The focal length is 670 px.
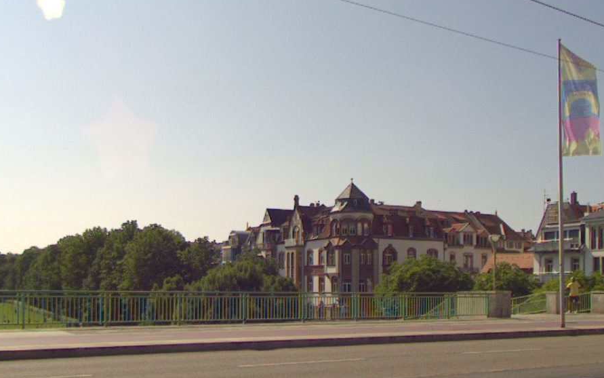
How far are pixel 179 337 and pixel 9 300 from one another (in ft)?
19.7

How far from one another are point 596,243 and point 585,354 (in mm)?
61723

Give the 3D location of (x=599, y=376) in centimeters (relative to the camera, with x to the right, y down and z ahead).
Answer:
(443, 272, 1022)

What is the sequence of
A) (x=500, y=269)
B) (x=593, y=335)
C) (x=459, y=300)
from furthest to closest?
(x=500, y=269) → (x=459, y=300) → (x=593, y=335)

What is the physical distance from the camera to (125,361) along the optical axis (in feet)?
38.8

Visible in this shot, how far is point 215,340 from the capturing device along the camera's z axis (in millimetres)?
15725

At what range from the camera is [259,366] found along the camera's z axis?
1144cm

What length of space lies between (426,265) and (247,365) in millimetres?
65710

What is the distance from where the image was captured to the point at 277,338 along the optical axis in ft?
55.0

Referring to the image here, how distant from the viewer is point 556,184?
82.4 feet

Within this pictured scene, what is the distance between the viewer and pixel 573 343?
17.2m

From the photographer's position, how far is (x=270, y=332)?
55.7ft

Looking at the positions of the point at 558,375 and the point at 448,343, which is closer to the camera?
the point at 558,375

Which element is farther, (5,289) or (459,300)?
(459,300)

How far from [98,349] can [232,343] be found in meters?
3.40

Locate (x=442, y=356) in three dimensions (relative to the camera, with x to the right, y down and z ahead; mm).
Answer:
(2789, 3240, 13430)

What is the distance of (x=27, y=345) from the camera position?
43.1 ft

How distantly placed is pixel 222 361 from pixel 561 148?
1756 centimetres

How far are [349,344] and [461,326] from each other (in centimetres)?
603

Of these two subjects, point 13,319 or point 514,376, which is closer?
point 514,376

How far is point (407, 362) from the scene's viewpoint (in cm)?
1236

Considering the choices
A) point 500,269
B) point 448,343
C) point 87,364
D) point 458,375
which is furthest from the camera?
point 500,269

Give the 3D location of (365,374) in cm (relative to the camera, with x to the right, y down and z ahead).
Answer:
(93, 262, 968)
